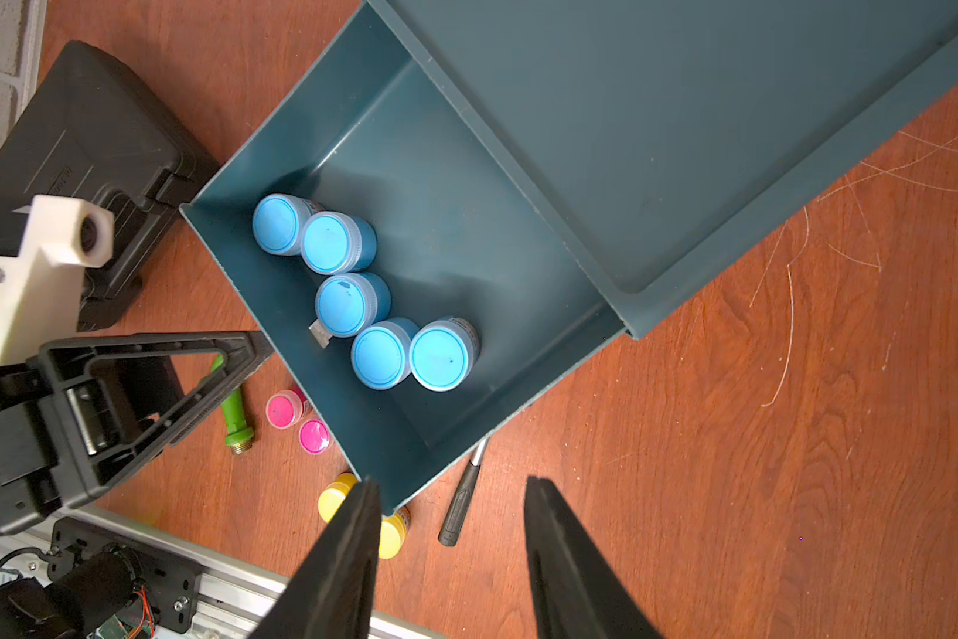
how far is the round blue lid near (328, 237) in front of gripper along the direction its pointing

About 17.9cm.

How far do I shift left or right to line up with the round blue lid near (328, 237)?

Roughly 8.5cm to the left.

